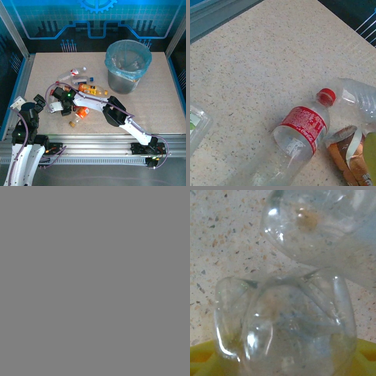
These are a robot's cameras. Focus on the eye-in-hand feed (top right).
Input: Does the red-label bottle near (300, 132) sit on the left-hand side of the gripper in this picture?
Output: No.
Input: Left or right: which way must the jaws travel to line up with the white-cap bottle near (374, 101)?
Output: Right.
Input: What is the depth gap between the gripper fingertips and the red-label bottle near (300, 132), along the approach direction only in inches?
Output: Around 5.4 inches.
